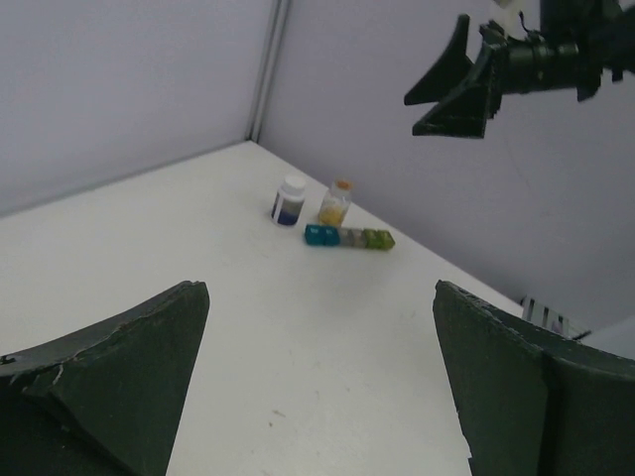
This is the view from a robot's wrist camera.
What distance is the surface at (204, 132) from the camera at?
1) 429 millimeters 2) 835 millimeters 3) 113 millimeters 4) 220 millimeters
2
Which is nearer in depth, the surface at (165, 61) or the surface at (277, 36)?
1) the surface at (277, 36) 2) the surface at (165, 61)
2
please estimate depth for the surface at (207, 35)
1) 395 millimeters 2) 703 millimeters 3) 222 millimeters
2
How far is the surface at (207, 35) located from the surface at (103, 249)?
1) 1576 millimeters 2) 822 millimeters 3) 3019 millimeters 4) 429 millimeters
4
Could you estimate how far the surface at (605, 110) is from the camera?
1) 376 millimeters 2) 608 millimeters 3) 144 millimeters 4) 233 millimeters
2
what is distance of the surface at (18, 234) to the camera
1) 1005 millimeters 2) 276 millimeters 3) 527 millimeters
3
